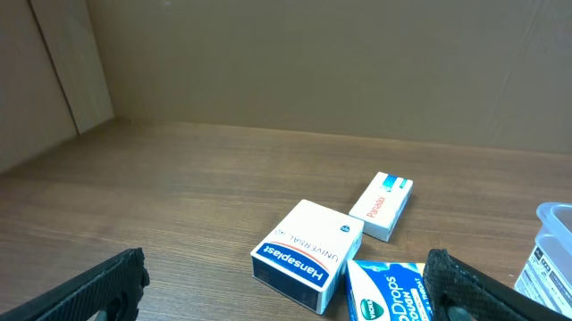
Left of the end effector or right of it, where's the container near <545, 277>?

right

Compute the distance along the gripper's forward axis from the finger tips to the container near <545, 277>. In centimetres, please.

The container near <545, 277>: 9.3 centimetres.

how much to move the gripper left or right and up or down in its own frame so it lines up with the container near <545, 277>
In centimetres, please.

It's 20.4 centimetres to the right and 11.0 centimetres down in the gripper's frame.

